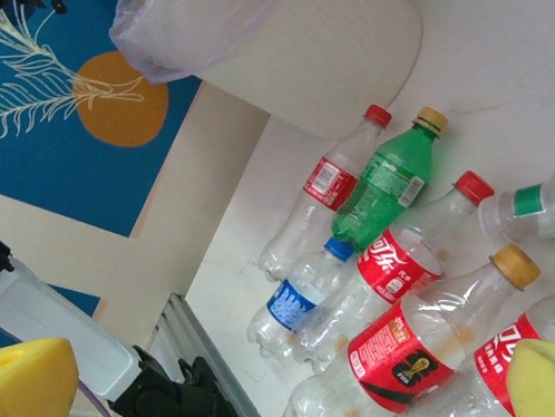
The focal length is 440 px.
Operator: Let me know the depth of the point at x=379, y=248. A rough figure will do. Say it as you would aloud.
Robot: three hundred eighty-seven millimetres
Operator: What's the range from the camera to the point at x=125, y=297? A rough figure will do. Say it as you would aloud.
Robot: eight hundred thirty-five millimetres
Operator: Estimate the real-world distance between the point at x=162, y=175 and the point at x=361, y=350. A rough figure will do. Say it as you would aloud.
Robot: five hundred sixty-three millimetres
Operator: From where the camera sits, does the point at x=136, y=100 lie nearer than the point at x=361, y=350? Yes or no?
Robot: no
Operator: Between the point at x=122, y=75 and the point at x=379, y=248, what's the distance? A rough figure will do. Say it as you would aloud.
Robot: five hundred sixty-one millimetres
